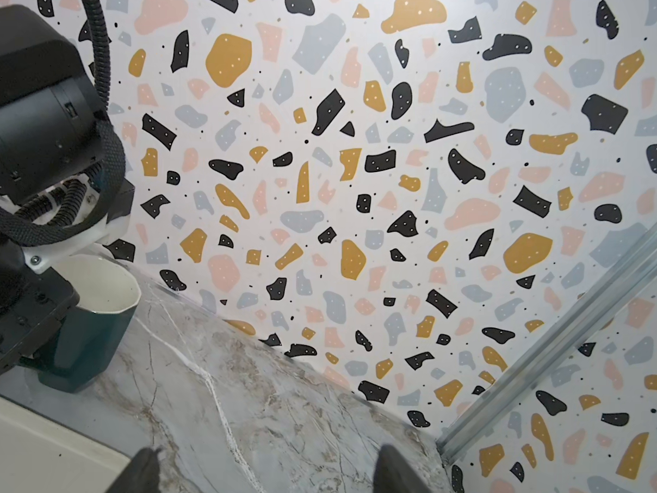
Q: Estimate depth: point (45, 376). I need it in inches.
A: Somewhere near 12.2 in.
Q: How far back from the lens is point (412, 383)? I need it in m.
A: Roughly 0.677 m from the viewpoint.
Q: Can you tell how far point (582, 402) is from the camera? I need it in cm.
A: 58.7 cm, roughly.
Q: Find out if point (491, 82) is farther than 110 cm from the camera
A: no
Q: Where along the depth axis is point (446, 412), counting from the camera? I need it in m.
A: About 0.701 m from the camera.
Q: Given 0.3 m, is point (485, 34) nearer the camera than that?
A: no
